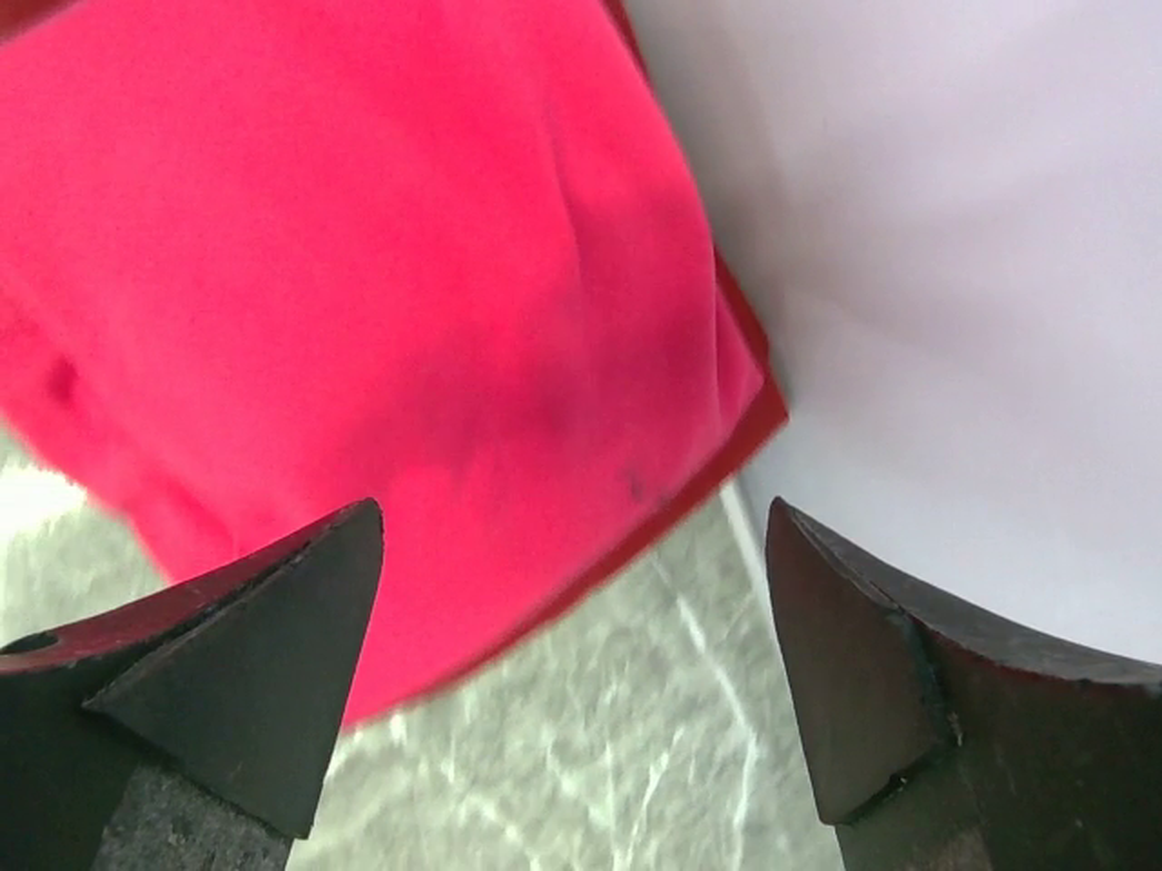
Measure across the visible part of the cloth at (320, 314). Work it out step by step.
Physical size ≈ 21.9 cm
Endpoints: (37, 449), (676, 146)
Size in the image = √((676 - 37)² + (449 - 146)²) = 707 px
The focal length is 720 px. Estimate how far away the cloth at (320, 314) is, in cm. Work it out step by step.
Distance = focal length · physical size / size in the image = 720 · 21.9 / 707 = 22.3 cm
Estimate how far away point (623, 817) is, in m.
0.34
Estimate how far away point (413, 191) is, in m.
0.21
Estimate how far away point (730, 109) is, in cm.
27.8
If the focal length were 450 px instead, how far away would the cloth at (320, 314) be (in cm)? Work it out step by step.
Distance = focal length · physical size / size in the image = 450 · 21.9 / 707 = 13.9 cm
